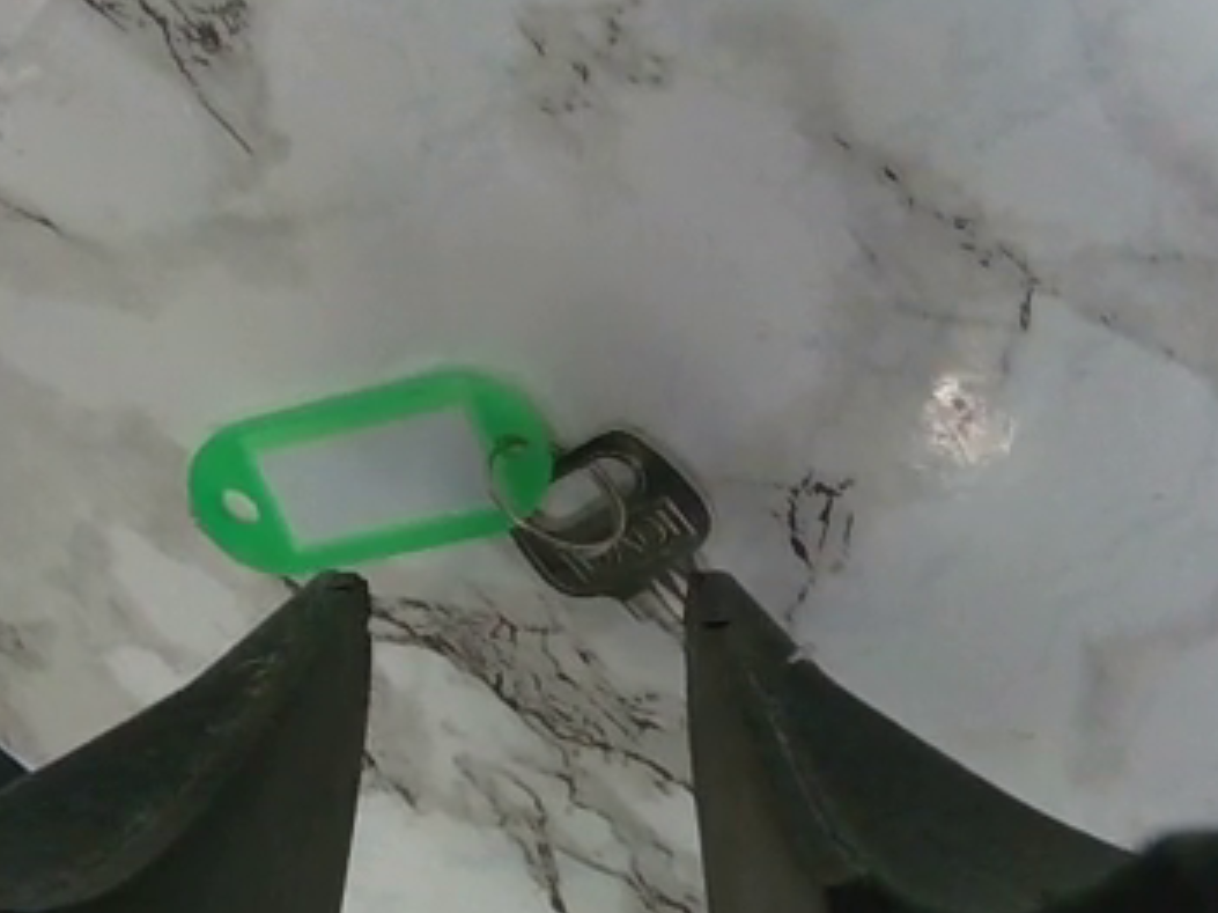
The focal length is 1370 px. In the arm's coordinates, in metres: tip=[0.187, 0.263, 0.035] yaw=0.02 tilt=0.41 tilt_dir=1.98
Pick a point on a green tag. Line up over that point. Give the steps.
Green tag: at (418, 463)
Spot straight below the gripper: (554, 503)
Offset right in the picture ≈ -0.017 m
Offset up in the picture ≈ 0.004 m
Picture right, in the arm's axes = (cos(yaw), sin(yaw)) = (cos(0.02), sin(0.02)) = (1.000, 0.020)
Picture up, in the arm's axes = (-sin(yaw), cos(yaw)) = (-0.020, 1.000)
Move = offset right × picture right + offset up × picture up = -0.017 × (1.000, 0.020) + 0.004 × (-0.020, 1.000) = (-0.017, 0.004) m
Goal = tip + move = (0.187, 0.263) + (-0.017, 0.004) = (0.170, 0.267) m
Length of the move = √((-0.017)² + 0.004²) = 0.017 m
Lined up to begin with (within 0.02 m)? 0.017 < 0.02, so yes
